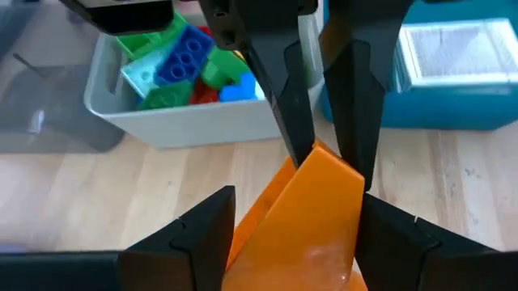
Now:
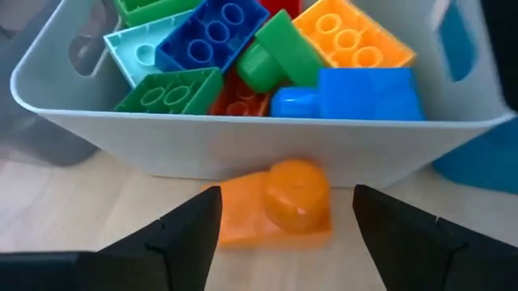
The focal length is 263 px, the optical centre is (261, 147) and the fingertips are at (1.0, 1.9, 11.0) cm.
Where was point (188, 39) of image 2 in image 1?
[170, 65]
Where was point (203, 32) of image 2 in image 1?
[178, 60]
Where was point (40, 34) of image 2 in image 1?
[91, 74]
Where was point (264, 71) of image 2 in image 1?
[216, 77]
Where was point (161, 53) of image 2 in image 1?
[157, 76]
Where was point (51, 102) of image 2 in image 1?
[103, 110]
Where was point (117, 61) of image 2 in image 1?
[130, 83]
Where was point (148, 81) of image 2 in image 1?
[152, 92]
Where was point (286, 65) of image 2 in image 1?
[228, 72]
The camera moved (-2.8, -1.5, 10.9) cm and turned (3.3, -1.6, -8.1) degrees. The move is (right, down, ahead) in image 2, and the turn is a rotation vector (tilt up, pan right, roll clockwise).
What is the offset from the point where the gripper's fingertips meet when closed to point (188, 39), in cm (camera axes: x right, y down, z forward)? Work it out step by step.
In image 1: (170, 65)
Lens distortion: small
Without the rotation = (170, 65) rotated by (-3.3, 1.6, 8.1) degrees = (191, 71)
Shift in y = 71 - 39 = 32 px
Pixels from centre = 71 - 147 = -76 px
Depth = (focal length × move down - pixels from centre × move ahead) / shift = (263 × (-1.5) - (-76) × 10.9) / 32 = (-394.5 - (-828.4)) / 32 = 433.9 / 32 = 13.6 cm
Right of the camera = (x - centre x) × depth / focal length = (188 - 261) × 13.6 / 263 = -3.8 cm
Down from the camera = (y - centre y) × depth / focal length = (39 - 147) × 13.6 / 263 = -5.6 cm
Offset = (right, down, depth) - fingertips = (-3.8, -5.6, 13.6) - (1.0, 1.9, 11.0) = (-4.8, -7.5, 2.6) cm
Between the fingers? no
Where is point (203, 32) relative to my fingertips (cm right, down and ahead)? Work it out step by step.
In image 1: (178, 60)
Lens distortion: small
Without the rotation = (178, 60) rotated by (-3.3, 1.6, 8.1) degrees = (199, 67)
Shift in y = 67 - 32 = 35 px
Pixels from centre = 67 - 147 = -80 px
Depth = (focal length × move down - pixels from centre × move ahead) / shift = (263 × (-1.5) - (-80) × 10.9) / 35 = (-394.5 - (-872)) / 35 = 477.5 / 35 = 13.6 cm
Right of the camera = (x - centre x) × depth / focal length = (203 - 261) × 13.6 / 263 = -3.0 cm
Down from the camera = (y - centre y) × depth / focal length = (32 - 147) × 13.6 / 263 = -5.9 cm
Offset = (right, down, depth) - fingertips = (-3.0, -5.9, 13.6) - (1.0, 1.9, 11.0) = (-4.0, -7.8, 2.6) cm
Between the fingers? no
